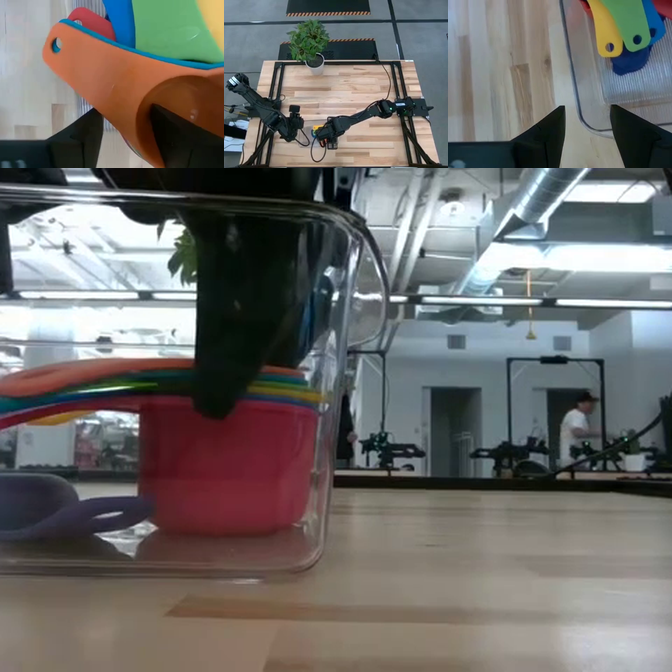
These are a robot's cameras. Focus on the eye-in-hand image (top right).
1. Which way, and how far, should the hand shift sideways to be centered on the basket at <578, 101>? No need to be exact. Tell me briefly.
That's 2 mm to the left.
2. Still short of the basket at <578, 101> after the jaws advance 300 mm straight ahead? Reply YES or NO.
NO
